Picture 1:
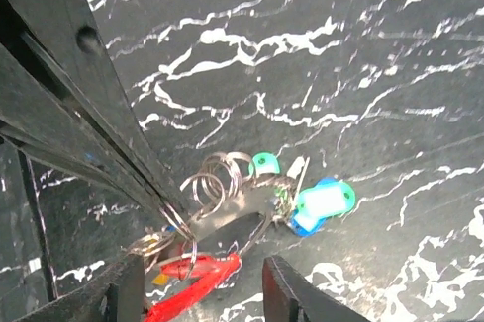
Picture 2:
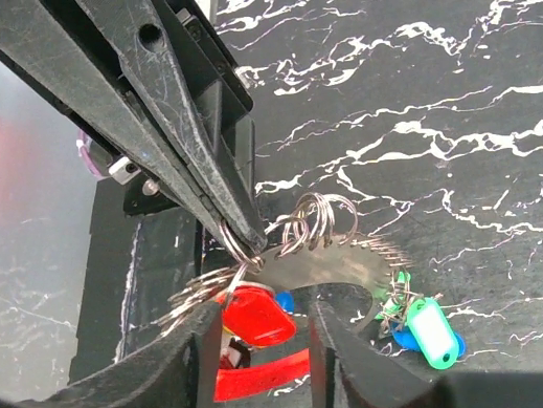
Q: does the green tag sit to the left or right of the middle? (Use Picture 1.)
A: Right.
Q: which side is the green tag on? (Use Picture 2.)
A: Right.
